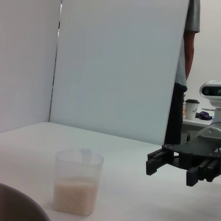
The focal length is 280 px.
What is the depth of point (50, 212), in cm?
39.7
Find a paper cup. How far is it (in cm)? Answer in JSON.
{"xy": [192, 109], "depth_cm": 209.3}
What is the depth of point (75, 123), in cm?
95.2
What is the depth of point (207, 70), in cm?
234.6
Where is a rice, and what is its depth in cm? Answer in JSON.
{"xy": [75, 195], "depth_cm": 38.9}
